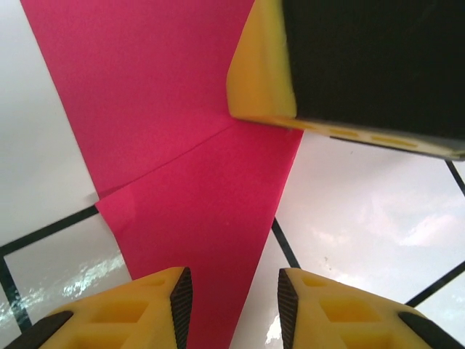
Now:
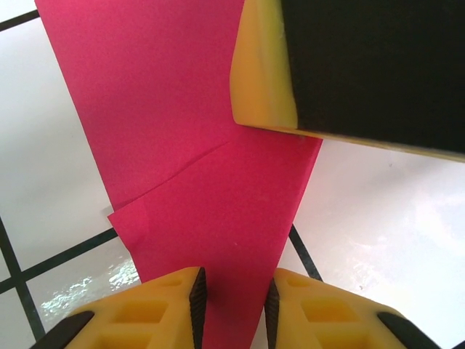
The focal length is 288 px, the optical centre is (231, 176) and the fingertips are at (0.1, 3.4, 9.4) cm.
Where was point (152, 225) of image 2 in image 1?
[139, 211]
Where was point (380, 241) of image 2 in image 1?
[346, 230]
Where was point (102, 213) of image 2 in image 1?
[86, 199]
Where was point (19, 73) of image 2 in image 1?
out of view
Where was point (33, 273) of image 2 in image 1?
[11, 248]
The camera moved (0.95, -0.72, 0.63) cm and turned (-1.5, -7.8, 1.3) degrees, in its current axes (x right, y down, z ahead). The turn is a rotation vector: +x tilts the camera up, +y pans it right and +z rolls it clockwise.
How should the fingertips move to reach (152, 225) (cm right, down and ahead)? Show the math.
Match in image 1: (139, 211)
Lens distortion: small
With the camera's turn undone = (139, 211) rotated by (1.5, 7.8, -1.3) degrees = (182, 204)
Disparity in x = 182 - 152 = 30 px
Pixels from centre = 182 - 231 = -49 px
Depth = (focal length * move right - pixels from centre * move ahead) / disparity = (288 * 0.95 - (-49) * 0.63) / 30 = (273.6 - (-30.87)) / 30 = 304.47 / 30 = 10.1 cm
Right of the camera = (x - centre x) * depth / focal length = (152 - 231) * 10.1 / 288 = -2.8 cm
Down from the camera = (y - centre y) * depth / focal length = (225 - 176) * 10.1 / 288 = 1.7 cm
Offset = (right, down, depth) - fingertips = (-2.8, 1.7, 10.1) - (0.1, 3.4, 9.4) = (-2.9, -1.7, 0.7) cm
Is that point where the fingertips would close? maybe
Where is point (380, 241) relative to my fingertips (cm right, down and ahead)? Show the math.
Match in image 1: (346, 230)
Lens distortion: small
With the camera's turn undone = (346, 230) rotated by (1.5, 7.8, -1.3) degrees = (395, 222)
Disparity in y = 222 - 241 = -19 px
Pixels from centre = 222 - 176 = 46 px
Depth = (focal length * move down - pixels from centre * move ahead) / disparity = (288 * (-0.72) - 46 * 0.63) / (-19) = (-207.36 - 28.98) / (-19) = -236.34 / (-19) = 12.4 cm
Right of the camera = (x - centre x) * depth / focal length = (380 - 231) * 12.4 / 288 = 6.4 cm
Down from the camera = (y - centre y) * depth / focal length = (241 - 176) * 12.4 / 288 = 2.8 cm
Offset = (right, down, depth) - fingertips = (6.4, 2.8, 12.4) - (0.1, 3.4, 9.4) = (6.3, -0.6, 3.0) cm
Is that point where the fingertips would close? no
